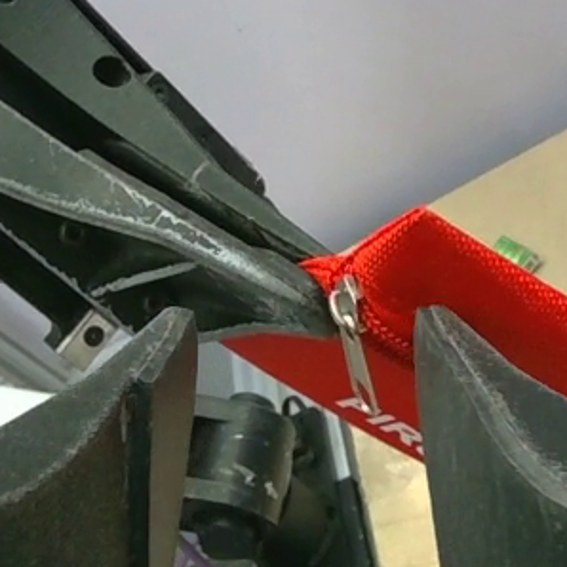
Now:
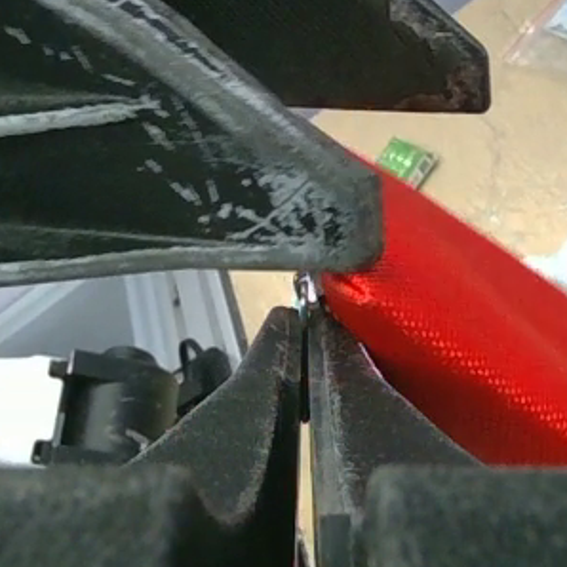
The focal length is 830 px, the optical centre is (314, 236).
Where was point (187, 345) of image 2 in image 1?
[292, 400]
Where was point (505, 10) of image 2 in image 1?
out of view
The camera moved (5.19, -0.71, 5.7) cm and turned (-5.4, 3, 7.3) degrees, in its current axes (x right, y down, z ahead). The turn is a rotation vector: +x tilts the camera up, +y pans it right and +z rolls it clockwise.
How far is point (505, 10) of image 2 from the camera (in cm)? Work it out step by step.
Same point in image 1: out of view, so can't triangulate
Estimated depth ≈ 62.0 cm
